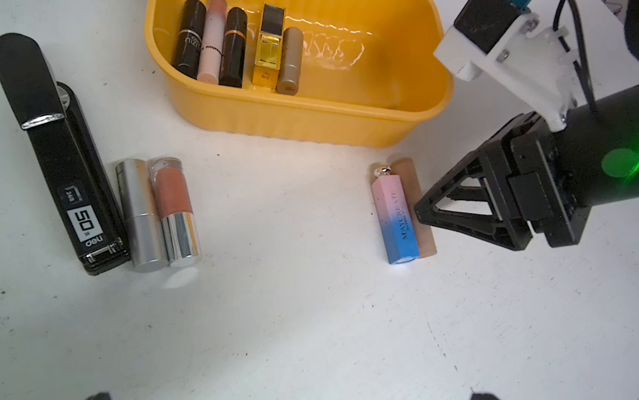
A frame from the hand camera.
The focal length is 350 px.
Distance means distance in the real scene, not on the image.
Q1. distance the spot at pixel x=337, y=314 and the spot at pixel x=597, y=171
Roughly is fine. Say it as you would aloud.
A1. Eighteen centimetres.

Q2. Judge whether the spot at pixel x=511, y=191 lies more than 40 centimetres away from the camera.
A2. Nope.

Q3. Which is nearer in depth, the spot at pixel x=337, y=314 or the spot at pixel x=213, y=366?
A3. The spot at pixel x=213, y=366.

Q4. Can you tell if the spot at pixel x=414, y=228 is more than 20 centimetres away from the camera?
A4. Yep.

Q5. What's the range from the camera to the spot at pixel x=597, y=171? Roughly is fine. Say it as you would aloud.
A5. Twenty centimetres.

Q6. which one is more distant the spot at pixel x=272, y=372 or the spot at pixel x=301, y=196
A6. The spot at pixel x=301, y=196.

